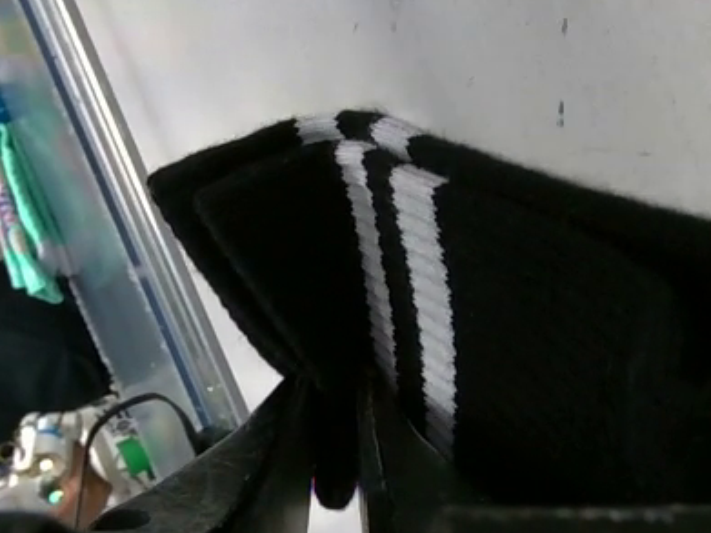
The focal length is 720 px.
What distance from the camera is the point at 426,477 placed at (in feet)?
0.291

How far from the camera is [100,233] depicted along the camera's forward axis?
0.435 metres

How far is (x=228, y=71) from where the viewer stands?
0.172 metres

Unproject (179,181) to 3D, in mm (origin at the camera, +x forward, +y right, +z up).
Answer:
(132, -32, 16)

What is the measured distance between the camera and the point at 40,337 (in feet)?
3.729

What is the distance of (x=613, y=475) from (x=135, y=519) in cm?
5.5

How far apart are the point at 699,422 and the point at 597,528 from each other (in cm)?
3.9

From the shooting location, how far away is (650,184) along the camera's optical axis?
0.077 meters

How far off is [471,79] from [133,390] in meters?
0.583

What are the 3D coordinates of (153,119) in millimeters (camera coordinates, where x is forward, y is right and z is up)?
(247, -69, 50)

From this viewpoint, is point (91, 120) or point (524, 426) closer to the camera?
point (524, 426)

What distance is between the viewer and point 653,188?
0.077 metres

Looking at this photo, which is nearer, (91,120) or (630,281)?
(630,281)

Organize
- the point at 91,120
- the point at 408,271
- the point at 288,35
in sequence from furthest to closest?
the point at 91,120 > the point at 288,35 > the point at 408,271

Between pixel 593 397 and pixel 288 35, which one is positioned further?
pixel 288 35

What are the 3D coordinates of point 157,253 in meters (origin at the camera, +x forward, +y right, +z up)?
(0.319, -0.088, 0.005)

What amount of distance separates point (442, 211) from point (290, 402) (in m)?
0.045

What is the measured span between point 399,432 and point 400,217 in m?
0.033

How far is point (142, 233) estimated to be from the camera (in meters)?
0.328

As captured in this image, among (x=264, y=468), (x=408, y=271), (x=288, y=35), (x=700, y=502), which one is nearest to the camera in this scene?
(x=700, y=502)

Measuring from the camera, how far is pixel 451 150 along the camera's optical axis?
102 millimetres

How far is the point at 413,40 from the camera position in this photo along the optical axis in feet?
0.346
